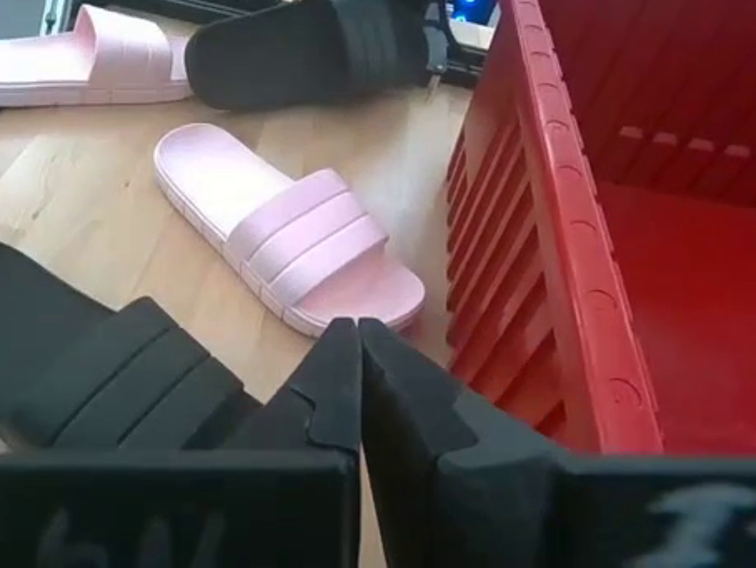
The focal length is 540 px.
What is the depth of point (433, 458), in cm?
6.3
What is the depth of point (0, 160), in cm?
44.8
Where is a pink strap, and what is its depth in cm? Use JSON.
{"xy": [127, 40], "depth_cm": 50.0}
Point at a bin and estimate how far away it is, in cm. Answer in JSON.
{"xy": [641, 170], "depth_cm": 52.3}
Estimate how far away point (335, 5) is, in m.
0.52
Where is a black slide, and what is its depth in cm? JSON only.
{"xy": [330, 49], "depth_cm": 53.4}
